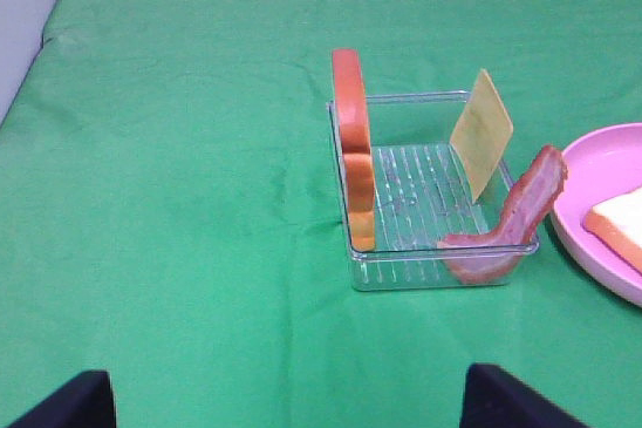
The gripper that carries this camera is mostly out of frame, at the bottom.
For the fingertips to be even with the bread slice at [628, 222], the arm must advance 31.9 cm.
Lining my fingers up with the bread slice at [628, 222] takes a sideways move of 26.6 cm right.
